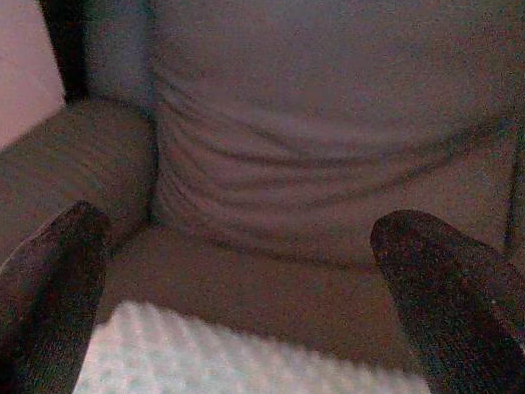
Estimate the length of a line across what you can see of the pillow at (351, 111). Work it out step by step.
Real size ≈ 45.5 cm
Endpoints: (156, 111), (509, 111)
Size in pixels = 509 − 156 = 353 px
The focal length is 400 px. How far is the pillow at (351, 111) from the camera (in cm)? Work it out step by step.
Depth = focal length × real size / size in pixels = 400 × 45.5 / 353 = 51.6 cm
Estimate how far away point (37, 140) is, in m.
0.574
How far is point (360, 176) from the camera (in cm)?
50.3
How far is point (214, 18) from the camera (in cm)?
50.5
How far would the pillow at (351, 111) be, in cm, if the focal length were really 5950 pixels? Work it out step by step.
Depth = focal length × real size / size in pixels = 5950 × 45.5 / 353 = 766.9 cm
